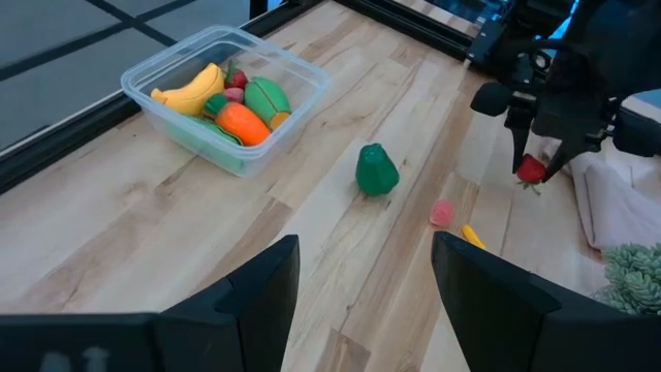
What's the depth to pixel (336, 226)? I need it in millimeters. approx. 360 mm
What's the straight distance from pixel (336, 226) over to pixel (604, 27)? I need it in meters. approx. 0.294 m
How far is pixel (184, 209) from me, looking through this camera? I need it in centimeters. approx. 33.4 cm
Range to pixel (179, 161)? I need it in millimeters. approx. 367 mm
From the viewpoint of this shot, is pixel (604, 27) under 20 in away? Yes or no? yes
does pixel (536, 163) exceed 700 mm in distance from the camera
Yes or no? no
